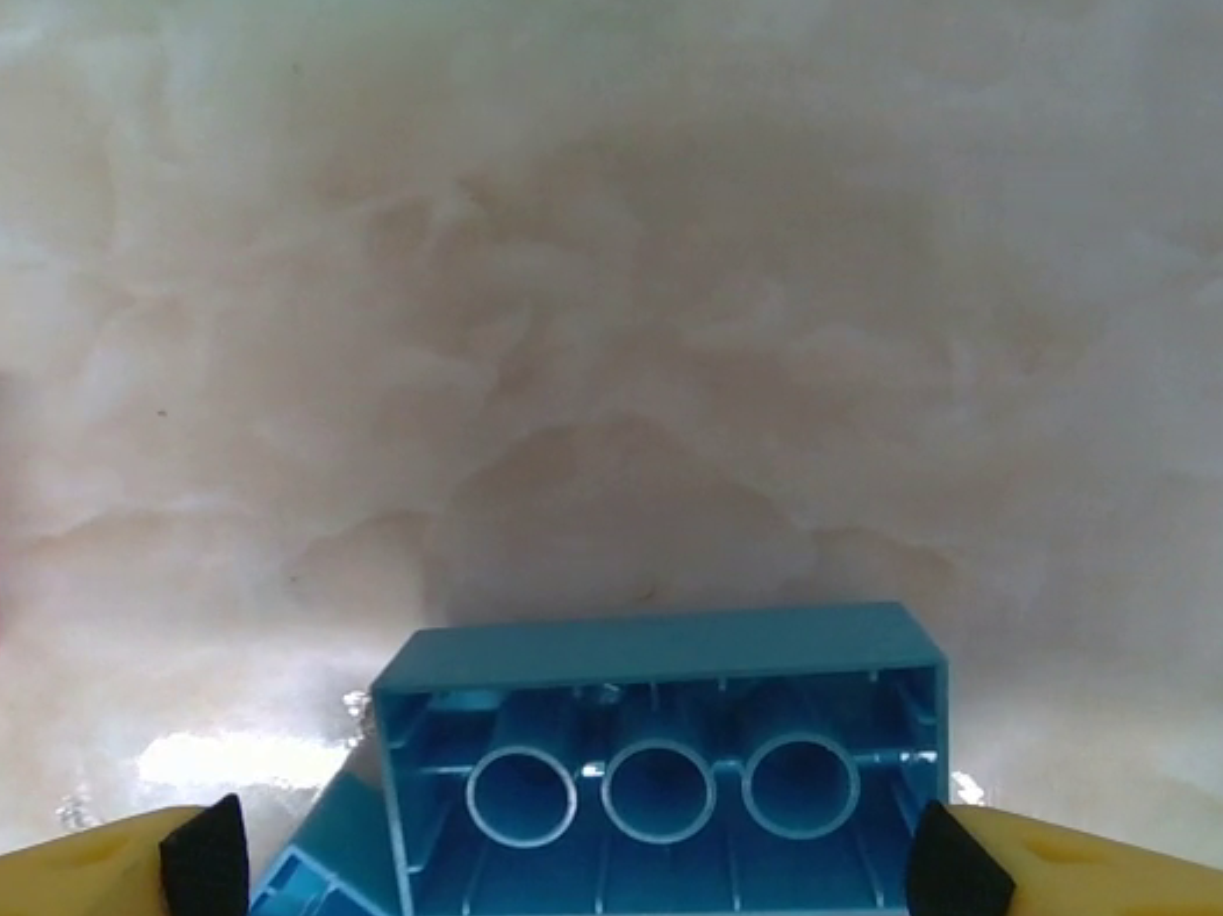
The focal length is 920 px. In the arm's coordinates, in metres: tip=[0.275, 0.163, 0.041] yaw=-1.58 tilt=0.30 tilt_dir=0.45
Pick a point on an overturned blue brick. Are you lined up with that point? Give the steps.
Overturned blue brick: at (661, 754)
Going straight down, the gripper lands at: (582, 814)
Gap right in the picture: about 0.009 m
Gap up in the picture: about 0.004 m
Picture right, in the arm's axes = (cos(yaw), sin(yaw)) = (cos(-1.58), sin(-1.58)) = (-0.009, -1.000)
Picture up, in the arm's axes = (-sin(yaw), cos(yaw)) = (1.000, -0.009)
Move = gap right * picture right + gap up * picture up = 0.009 * (-0.009, -1.000) + 0.004 * (1.000, -0.009) = (0.004, -0.009) m
New position = tip + move = (0.275, 0.163) + (0.004, -0.009) = (0.279, 0.154) m
Length of the move = sqrt(0.004^2 + (-0.009)^2) = 0.010 m
Lined up (within 0.02 m)? 0.010 < 0.02, so yes
